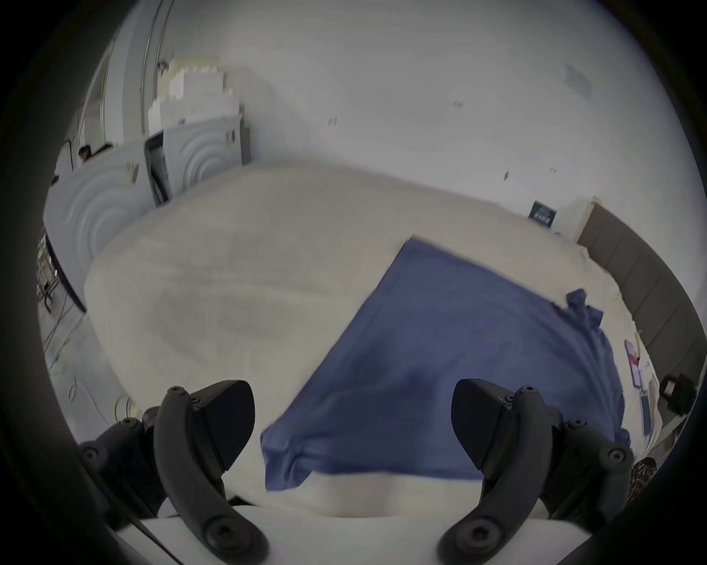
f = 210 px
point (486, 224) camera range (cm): 61
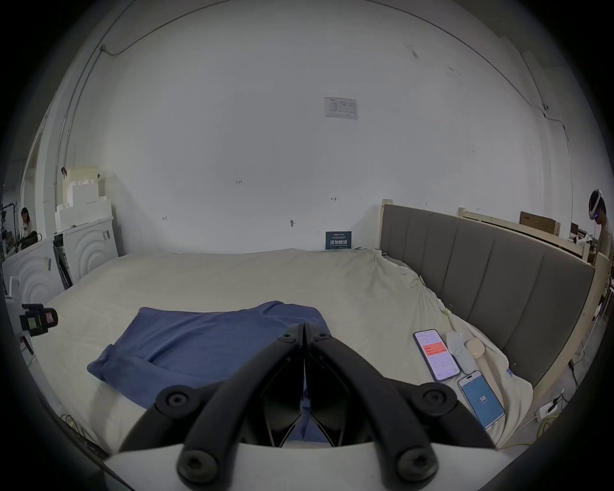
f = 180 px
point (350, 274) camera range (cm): 78
